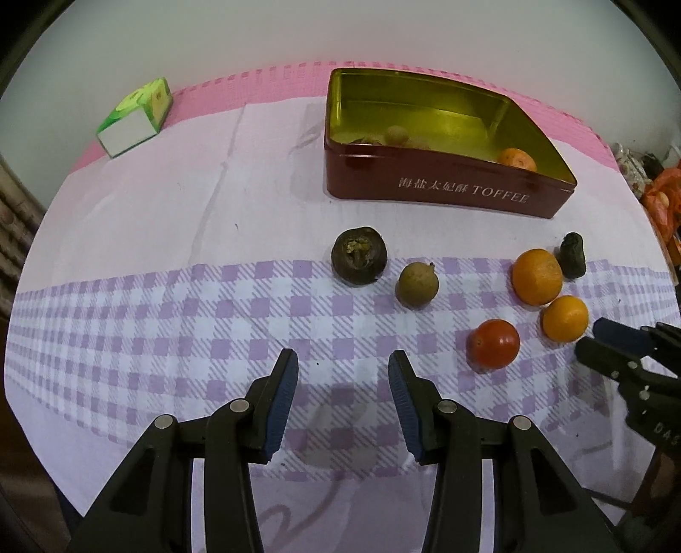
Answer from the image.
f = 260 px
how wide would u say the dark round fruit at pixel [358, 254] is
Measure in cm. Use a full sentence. The dark round fruit at pixel [358, 254] is approximately 3.4cm in width.
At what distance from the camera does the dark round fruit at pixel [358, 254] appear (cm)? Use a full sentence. The estimated depth of the dark round fruit at pixel [358, 254] from the camera is 15.2cm.
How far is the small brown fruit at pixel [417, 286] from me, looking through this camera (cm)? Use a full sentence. Along the camera's viewing axis, the small brown fruit at pixel [417, 286] is 14.6cm out.
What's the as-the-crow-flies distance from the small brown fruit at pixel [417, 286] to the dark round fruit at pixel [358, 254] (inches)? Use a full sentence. distance from the small brown fruit at pixel [417, 286] to the dark round fruit at pixel [358, 254] is roughly 1.5in
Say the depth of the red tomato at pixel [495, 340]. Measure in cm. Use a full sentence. Relative to the camera, the red tomato at pixel [495, 340] sits at a depth of 12.7cm.
